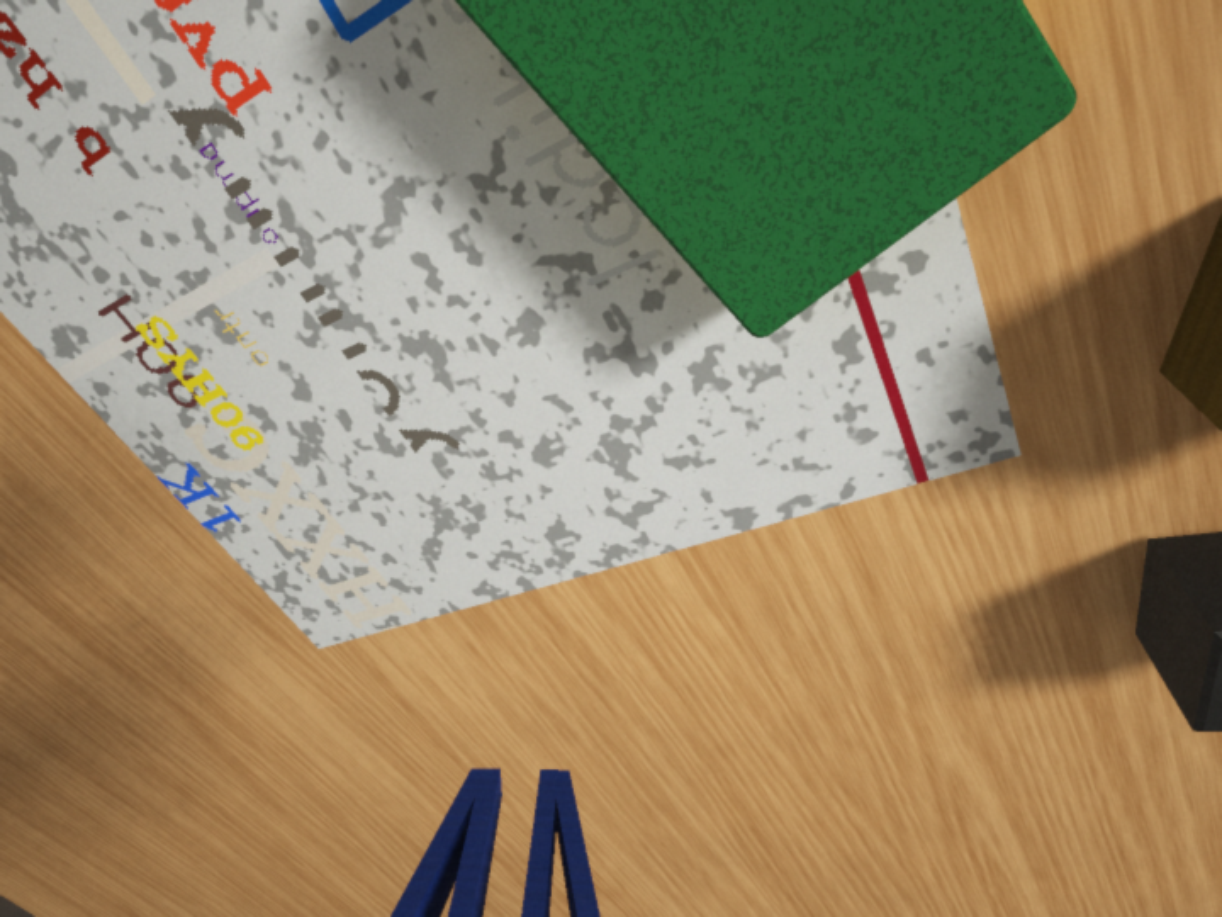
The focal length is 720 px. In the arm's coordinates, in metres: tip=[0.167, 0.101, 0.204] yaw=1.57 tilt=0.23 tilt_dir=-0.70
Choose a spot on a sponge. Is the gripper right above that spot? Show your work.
Sponge: at (786, 121)
Where the gripper would land: (640, 356)
Offset right in the image ≈ 0.026 m
Offset up in the image ≈ 0.061 m
Image right, in the arm's axes = (cos(yaw), sin(yaw)) = (cos(1.57), sin(1.57)) = (0.001, 1.000)
Image up, in the arm's axes = (-sin(yaw), cos(yaw)) = (-1.000, 0.001)
Move = offset right × image right + offset up × image up = 0.026 × (0.001, 1.000) + 0.061 × (-1.000, 0.001) = (-0.061, 0.026) m
New position = tip + move = (0.167, 0.101) + (-0.061, 0.026) = (0.106, 0.127) m
Length of the move = √((-0.061)² + 0.026²) = 0.066 m
Lined up (within 0.02 m)? 0.066 ≥ 0.02, so no
